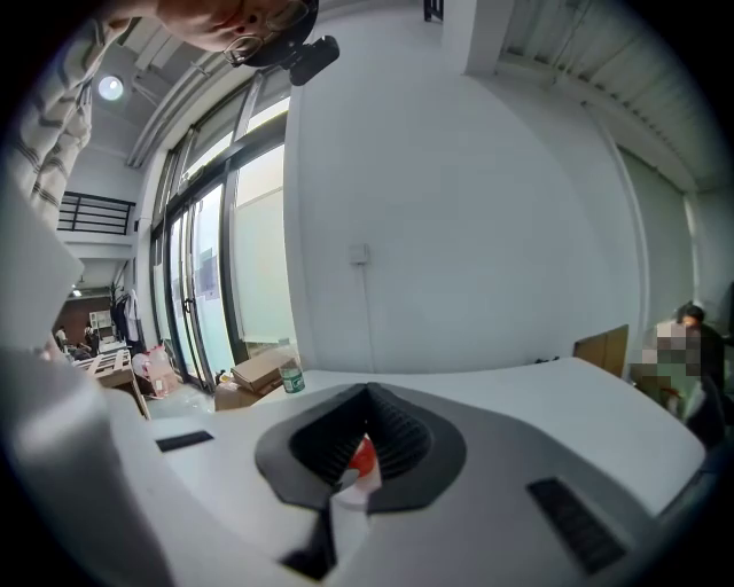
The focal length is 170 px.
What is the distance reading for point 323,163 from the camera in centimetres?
73.0

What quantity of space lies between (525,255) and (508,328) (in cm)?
32.6

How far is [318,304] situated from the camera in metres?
0.790

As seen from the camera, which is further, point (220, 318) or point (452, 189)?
point (220, 318)

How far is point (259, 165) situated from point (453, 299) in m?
1.822

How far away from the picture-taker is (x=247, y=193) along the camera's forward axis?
4.007 ft

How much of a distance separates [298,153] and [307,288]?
74.5cm

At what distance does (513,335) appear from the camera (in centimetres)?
61.5

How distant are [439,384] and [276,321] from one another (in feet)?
3.735

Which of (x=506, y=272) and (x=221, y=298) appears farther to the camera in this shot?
(x=221, y=298)

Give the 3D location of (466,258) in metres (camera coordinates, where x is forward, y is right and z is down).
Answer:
(0.644, 0.393, -0.142)

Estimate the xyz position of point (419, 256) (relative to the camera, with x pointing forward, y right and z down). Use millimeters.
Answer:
(683, 203, -151)

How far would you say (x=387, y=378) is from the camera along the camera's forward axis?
62.4 cm

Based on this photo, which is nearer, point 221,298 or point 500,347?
point 500,347

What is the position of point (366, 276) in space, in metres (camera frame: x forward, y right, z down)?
(0.734, -0.012, -0.070)

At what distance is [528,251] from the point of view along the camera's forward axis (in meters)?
0.584

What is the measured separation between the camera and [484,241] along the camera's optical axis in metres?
0.623

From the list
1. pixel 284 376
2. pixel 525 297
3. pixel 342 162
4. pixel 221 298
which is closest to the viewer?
pixel 284 376

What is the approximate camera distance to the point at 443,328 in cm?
68.0

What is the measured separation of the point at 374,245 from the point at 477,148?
68.9cm

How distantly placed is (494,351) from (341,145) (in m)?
1.207

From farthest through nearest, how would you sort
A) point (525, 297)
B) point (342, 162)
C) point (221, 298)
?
point (221, 298)
point (342, 162)
point (525, 297)

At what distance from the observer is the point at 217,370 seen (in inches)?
56.71
